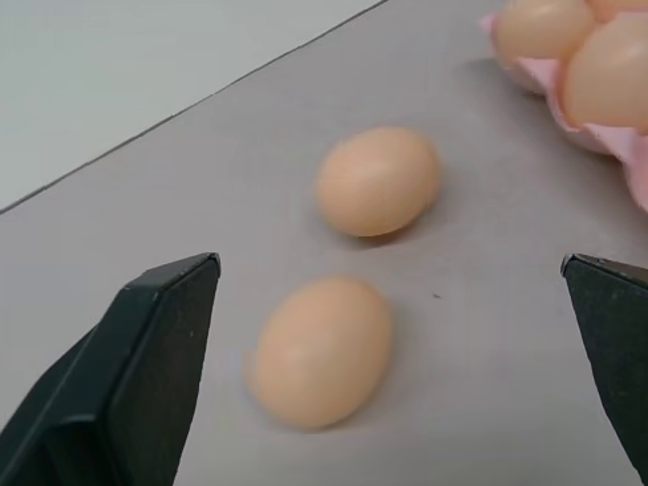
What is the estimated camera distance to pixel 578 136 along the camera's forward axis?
0.197m

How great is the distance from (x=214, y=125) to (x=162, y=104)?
0.124 feet

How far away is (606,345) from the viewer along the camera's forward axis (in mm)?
87

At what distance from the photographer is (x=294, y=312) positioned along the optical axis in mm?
156

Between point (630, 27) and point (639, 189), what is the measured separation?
6.2 cm

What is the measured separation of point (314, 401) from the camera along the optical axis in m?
0.150

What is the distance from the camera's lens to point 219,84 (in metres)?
0.276

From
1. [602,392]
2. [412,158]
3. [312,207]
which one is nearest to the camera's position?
[602,392]

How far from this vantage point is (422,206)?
0.193 m

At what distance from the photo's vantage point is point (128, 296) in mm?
76

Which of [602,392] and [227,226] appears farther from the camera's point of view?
[227,226]

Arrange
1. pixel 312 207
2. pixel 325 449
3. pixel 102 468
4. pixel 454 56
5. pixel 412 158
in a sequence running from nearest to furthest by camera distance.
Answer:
pixel 102 468
pixel 325 449
pixel 412 158
pixel 312 207
pixel 454 56

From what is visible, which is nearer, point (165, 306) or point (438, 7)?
point (165, 306)

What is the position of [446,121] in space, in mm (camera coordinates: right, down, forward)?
(55, -54, 231)

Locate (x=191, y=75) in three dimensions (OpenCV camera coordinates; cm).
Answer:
(-7.2, -9.1, 28.6)

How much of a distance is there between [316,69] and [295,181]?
78 millimetres

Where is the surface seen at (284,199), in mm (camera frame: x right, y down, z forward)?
(-16, -18, 220)

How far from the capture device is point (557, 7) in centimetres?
20.5

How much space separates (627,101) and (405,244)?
0.094 metres

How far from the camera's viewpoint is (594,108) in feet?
0.615

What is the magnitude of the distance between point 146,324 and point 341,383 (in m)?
0.090

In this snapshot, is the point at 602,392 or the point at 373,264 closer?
the point at 602,392

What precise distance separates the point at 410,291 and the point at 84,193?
6.27 inches
